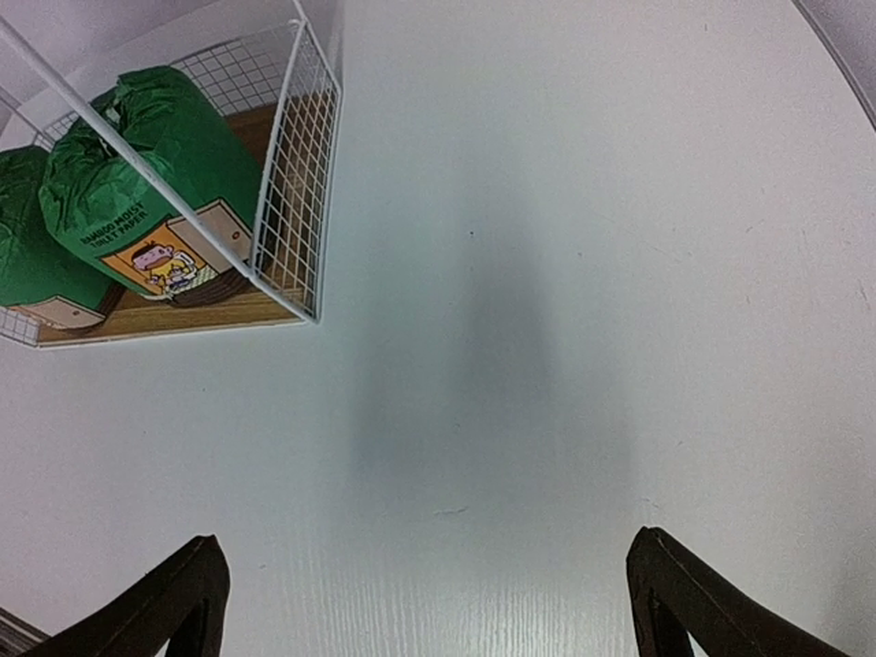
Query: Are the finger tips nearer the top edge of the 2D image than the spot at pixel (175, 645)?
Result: yes
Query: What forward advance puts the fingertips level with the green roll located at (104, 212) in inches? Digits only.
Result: 5.2
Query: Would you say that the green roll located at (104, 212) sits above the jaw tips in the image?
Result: yes
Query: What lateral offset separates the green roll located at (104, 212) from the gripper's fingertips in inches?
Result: 6.1 to the left
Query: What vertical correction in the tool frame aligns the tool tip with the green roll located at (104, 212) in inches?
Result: 2.2 up
